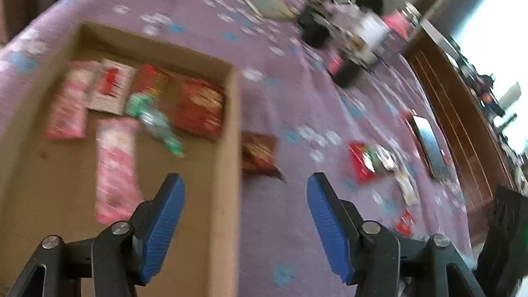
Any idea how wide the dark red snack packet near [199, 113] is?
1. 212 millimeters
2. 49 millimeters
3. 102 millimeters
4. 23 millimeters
2.

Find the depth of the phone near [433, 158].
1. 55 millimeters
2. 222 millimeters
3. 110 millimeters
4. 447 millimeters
4.

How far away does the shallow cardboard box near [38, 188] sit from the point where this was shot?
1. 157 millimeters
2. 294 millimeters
1.

